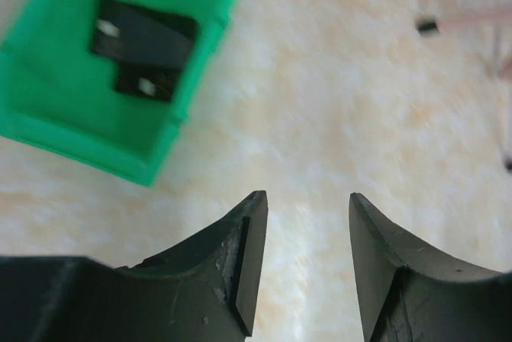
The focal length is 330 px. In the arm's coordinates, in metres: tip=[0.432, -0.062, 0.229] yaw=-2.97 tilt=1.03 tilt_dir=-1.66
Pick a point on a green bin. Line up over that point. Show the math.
Green bin: pixel (59, 110)
Where the gripper would land: (226, 196)
Gap right in the image ~ -0.147 m
Gap up in the image ~ 0.075 m
Image right, in the arm's axes = (cos(yaw), sin(yaw)) = (cos(-2.97), sin(-2.97)) = (-0.985, -0.171)
Image up, in the arm's axes = (-sin(yaw), cos(yaw)) = (0.171, -0.985)
Move = gap right * image right + gap up * image up = -0.147 * (-0.985, -0.171) + 0.075 * (0.171, -0.985) = (0.158, -0.049) m
Target = tip + move = (0.432, -0.062) + (0.158, -0.049) = (0.590, -0.111) m
Distance to move = sqrt(0.158**2 + (-0.049)**2) = 0.165 m
Lined up before moving (within 0.02 m)? 0.165 >= 0.02, so no
